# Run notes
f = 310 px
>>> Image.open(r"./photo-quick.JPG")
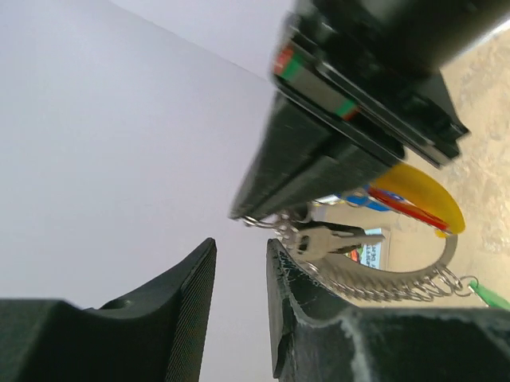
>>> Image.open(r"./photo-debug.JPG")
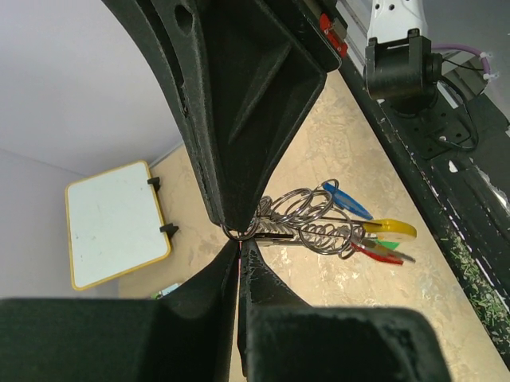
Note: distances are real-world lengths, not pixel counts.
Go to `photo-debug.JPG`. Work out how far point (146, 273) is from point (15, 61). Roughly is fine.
51 cm
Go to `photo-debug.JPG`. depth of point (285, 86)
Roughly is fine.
13 cm
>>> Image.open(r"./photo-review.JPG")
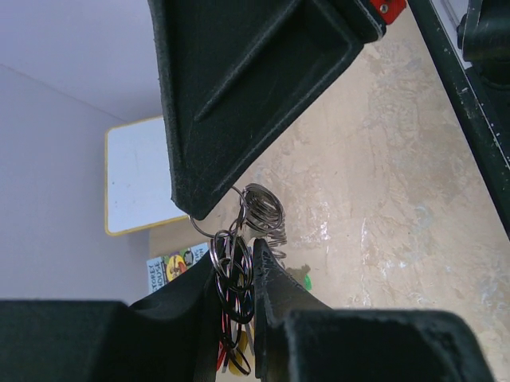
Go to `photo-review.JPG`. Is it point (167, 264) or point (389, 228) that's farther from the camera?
Point (167, 264)
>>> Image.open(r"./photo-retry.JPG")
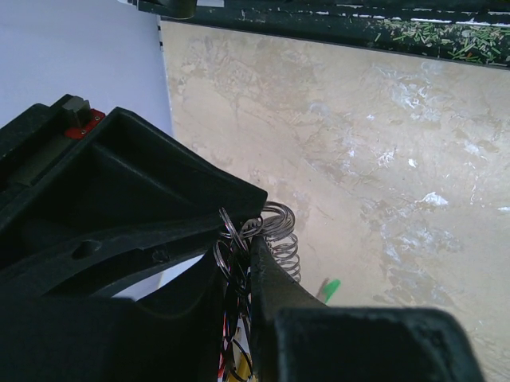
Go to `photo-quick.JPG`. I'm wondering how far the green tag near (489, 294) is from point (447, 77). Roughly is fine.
42 cm
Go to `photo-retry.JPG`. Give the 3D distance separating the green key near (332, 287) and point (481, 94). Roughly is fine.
36 cm
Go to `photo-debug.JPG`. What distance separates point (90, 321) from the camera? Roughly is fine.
3 cm
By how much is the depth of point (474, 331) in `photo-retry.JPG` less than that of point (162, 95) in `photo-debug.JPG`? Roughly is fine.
35 cm
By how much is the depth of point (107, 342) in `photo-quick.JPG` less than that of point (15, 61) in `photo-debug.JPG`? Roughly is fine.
53 cm
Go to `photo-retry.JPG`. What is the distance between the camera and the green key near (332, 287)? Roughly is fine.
52 cm
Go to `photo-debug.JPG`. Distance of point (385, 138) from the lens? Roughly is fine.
51 cm
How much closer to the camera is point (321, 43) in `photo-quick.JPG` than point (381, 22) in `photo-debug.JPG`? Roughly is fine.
28 cm
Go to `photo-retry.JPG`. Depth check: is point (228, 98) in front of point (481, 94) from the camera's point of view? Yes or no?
No
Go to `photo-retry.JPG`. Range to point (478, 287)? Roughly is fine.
35 cm
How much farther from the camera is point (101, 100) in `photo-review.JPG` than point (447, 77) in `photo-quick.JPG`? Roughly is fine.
18 cm
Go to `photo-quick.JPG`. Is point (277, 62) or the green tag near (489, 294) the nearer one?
Point (277, 62)
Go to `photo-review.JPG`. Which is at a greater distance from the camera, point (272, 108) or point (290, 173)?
Point (290, 173)
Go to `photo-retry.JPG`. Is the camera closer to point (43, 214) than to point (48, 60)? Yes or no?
Yes
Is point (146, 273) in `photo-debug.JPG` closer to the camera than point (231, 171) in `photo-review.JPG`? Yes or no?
No
